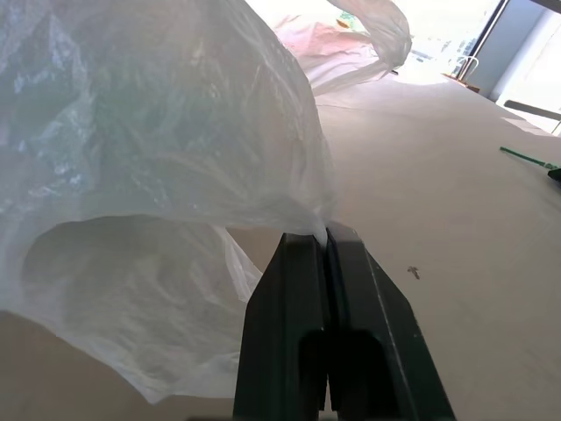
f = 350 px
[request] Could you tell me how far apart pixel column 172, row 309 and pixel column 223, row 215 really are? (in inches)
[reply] The distance is about 1.9 in.
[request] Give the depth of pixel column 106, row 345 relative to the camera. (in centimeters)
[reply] The camera is 9.7 cm from pixel column 106, row 345.
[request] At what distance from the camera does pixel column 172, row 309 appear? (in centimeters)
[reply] 11.1 cm.
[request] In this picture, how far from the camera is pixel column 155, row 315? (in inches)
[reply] 4.2 in.
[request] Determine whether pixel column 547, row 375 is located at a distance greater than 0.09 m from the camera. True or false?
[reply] true
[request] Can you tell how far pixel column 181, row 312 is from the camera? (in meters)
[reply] About 0.111 m.
